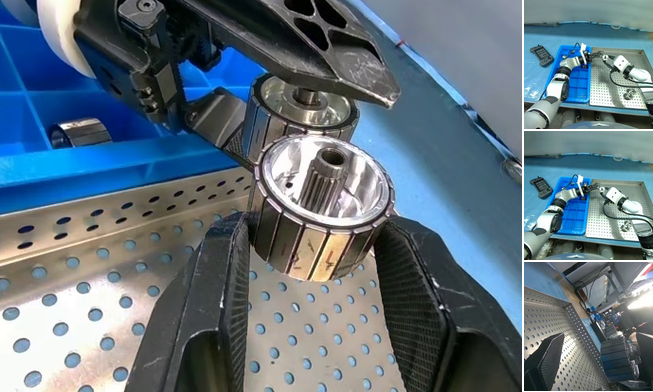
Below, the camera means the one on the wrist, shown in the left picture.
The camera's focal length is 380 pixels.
Prompt: Next, the distance between the spot at <188, 43> and the held roller at <322, 209>.
Response: 8.1 centimetres

Prompt: How far is the spot at <169, 126> from me, looking through this camera?
Response: 15.1 centimetres

Prompt: Identify the one closer to the camera: the spot at <297, 291> or the held roller at <322, 209>.
Response: the held roller at <322, 209>

Prompt: Relative to the camera, is the spot at <130, 202> nearer than the spot at <435, 260>?
Response: no

Prompt: Give me the range from the camera to the spot at <231, 390>.
Response: 6.5 centimetres

Prompt: Looking at this photo, what's the depth of the spot at <94, 213>?
Response: 17.9 centimetres

Prompt: Estimate the distance from the camera to the spot at <188, 43>.
Response: 13.0 centimetres

